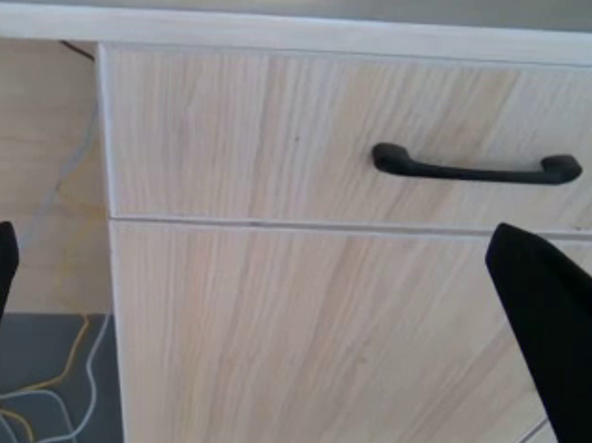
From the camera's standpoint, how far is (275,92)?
352 millimetres

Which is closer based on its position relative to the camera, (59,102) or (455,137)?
(455,137)

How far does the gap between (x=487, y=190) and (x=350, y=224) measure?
8.9 cm

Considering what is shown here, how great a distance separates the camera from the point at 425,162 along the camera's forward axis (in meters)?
0.403

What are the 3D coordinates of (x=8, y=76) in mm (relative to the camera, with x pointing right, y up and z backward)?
(-403, 205, -857)

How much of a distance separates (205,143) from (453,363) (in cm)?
34.1

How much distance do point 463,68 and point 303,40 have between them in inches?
3.55

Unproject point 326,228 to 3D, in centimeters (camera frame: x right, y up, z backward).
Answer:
(1.9, -0.5, -43.7)

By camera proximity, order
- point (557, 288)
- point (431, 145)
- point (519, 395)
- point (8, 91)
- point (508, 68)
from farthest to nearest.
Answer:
point (8, 91), point (519, 395), point (431, 145), point (508, 68), point (557, 288)

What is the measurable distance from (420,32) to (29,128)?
0.748m

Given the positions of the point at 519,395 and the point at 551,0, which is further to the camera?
the point at 519,395

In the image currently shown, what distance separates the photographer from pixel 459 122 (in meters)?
0.385

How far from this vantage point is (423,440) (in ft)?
2.339

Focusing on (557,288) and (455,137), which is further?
(455,137)

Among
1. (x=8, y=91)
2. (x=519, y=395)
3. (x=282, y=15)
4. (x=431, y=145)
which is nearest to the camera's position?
(x=282, y=15)

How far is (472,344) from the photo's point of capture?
568 mm

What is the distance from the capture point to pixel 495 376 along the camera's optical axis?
0.614m

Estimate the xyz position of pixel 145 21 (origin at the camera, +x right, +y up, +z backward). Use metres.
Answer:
(-0.074, 0.098, -0.309)

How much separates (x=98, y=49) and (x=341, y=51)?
0.408 ft

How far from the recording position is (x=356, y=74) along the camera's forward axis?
1.153 feet

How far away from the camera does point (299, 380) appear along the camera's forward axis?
1.928ft

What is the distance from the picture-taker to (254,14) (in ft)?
1.040

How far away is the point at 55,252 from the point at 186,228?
0.793 meters
